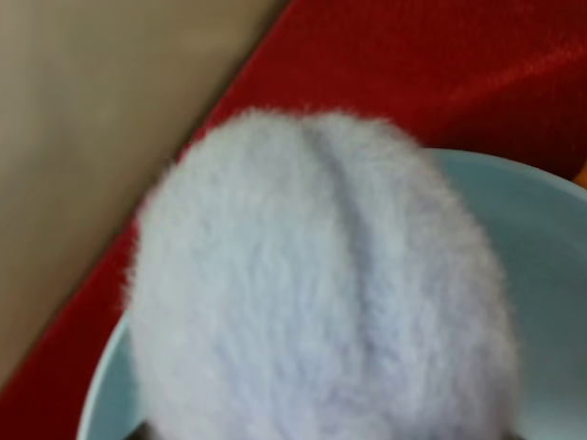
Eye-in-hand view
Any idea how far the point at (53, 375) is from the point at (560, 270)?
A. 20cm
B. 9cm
A
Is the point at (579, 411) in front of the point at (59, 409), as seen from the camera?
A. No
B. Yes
B
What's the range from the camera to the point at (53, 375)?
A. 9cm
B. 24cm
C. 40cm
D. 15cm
B
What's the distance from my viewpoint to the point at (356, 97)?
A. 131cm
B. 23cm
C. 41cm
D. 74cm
B
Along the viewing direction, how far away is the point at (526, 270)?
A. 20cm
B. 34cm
A
